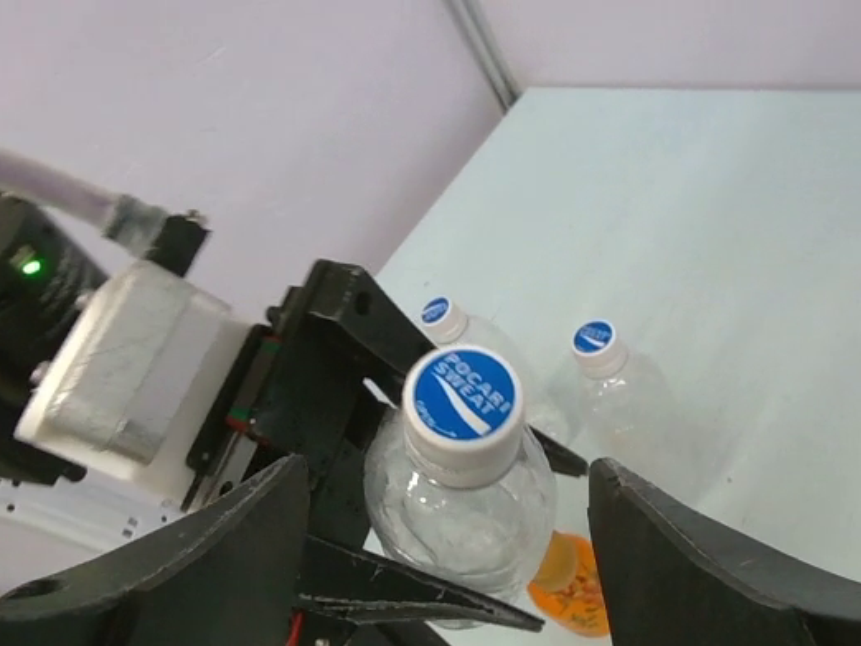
(1) If the arm jogs its gripper a bit to the right in the camera image, does that move it toward or away from the orange bottle at (566,585)?
Solution: Toward.
(2) Measuring the gap starting at the gripper and ending at the orange bottle at (566,585), which direction would the ruler point, from the camera's view, right or left?
Solution: Right.
